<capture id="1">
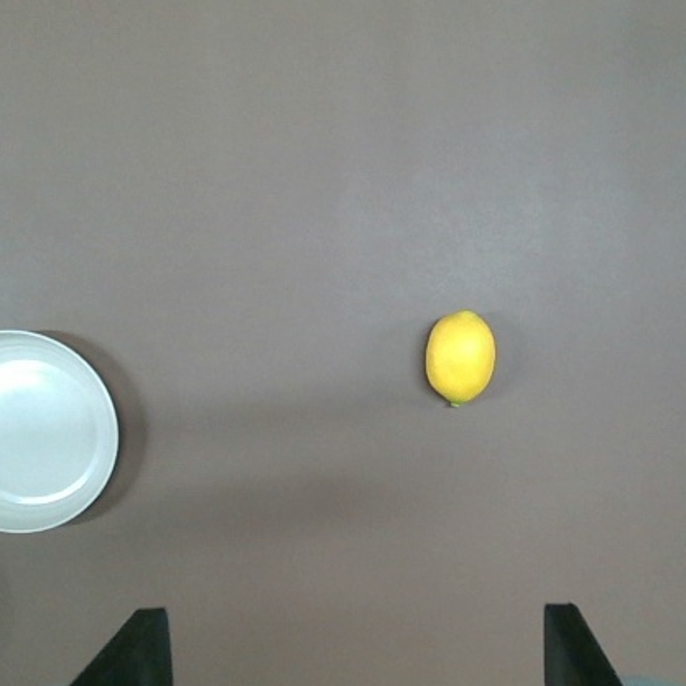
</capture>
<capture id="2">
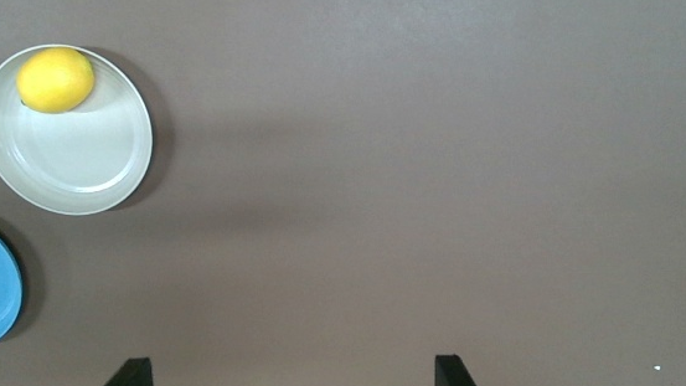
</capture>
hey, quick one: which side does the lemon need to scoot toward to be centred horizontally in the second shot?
Right.
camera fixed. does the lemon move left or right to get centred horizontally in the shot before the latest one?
Left.
